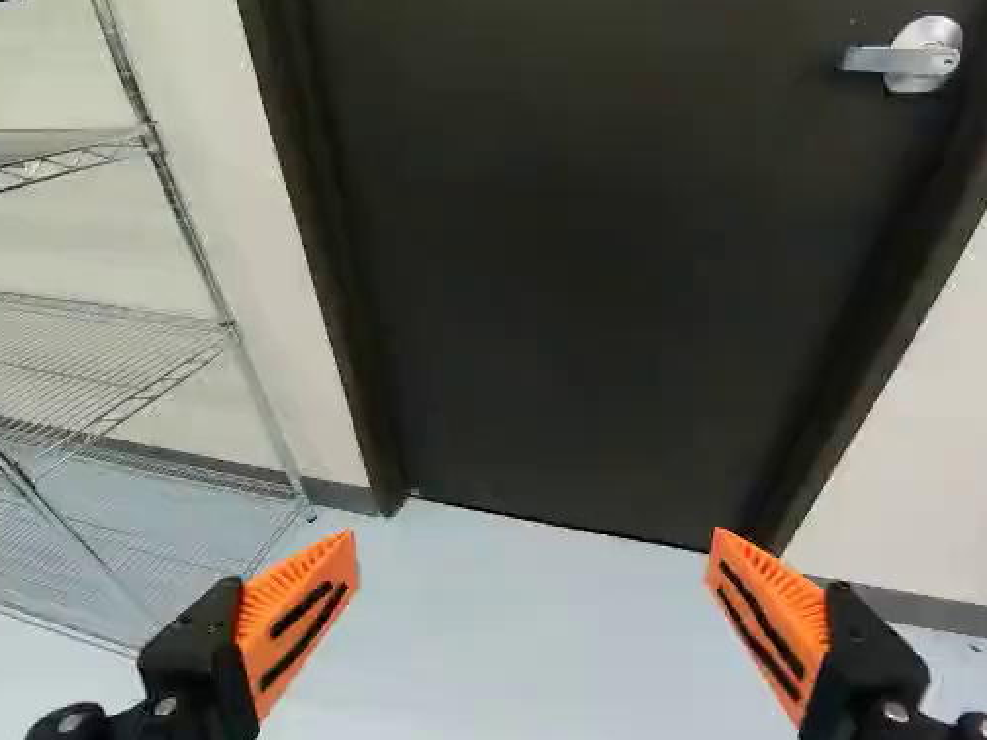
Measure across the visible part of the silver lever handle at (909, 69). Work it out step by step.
Real size ≈ 7.9 cm
Endpoints: (895, 36), (920, 93)
Apparent size = √((920 − 895)² + (93 − 36)²) = 62 px
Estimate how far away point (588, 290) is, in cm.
85.9
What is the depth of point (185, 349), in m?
1.06
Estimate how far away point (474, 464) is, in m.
1.21
